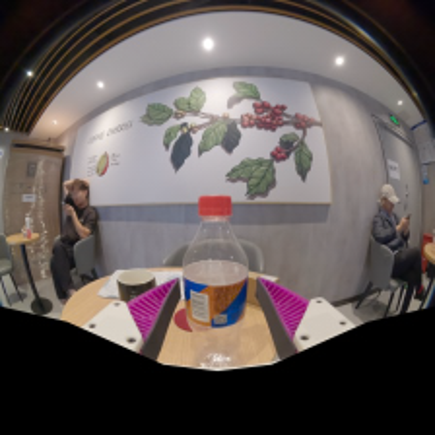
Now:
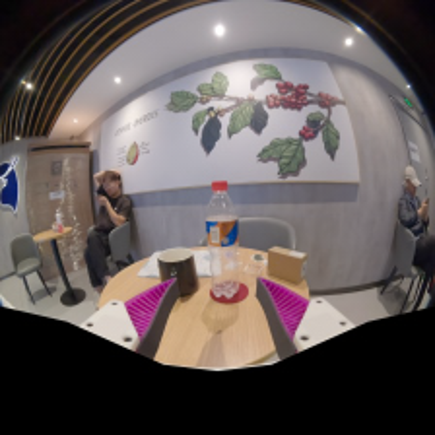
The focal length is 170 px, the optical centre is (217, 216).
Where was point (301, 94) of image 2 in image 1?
[278, 114]
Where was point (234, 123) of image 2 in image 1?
[205, 140]
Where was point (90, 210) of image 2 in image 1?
[57, 219]
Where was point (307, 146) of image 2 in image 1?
[278, 167]
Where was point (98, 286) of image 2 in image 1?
[62, 298]
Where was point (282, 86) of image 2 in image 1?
[259, 106]
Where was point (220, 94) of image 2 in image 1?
[195, 110]
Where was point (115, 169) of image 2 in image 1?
[84, 179]
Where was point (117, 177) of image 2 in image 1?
[85, 187]
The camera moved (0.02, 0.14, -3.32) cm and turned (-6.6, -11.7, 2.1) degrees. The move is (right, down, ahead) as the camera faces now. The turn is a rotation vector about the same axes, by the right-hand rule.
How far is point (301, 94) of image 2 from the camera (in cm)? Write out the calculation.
Same point in image 1: (278, 114)
Lens distortion: too large to triangulate
Depth ≈ 96.9 cm
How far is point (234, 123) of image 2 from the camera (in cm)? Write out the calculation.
Same point in image 1: (205, 140)
Lens distortion: too large to triangulate
Depth ≈ 122.6 cm
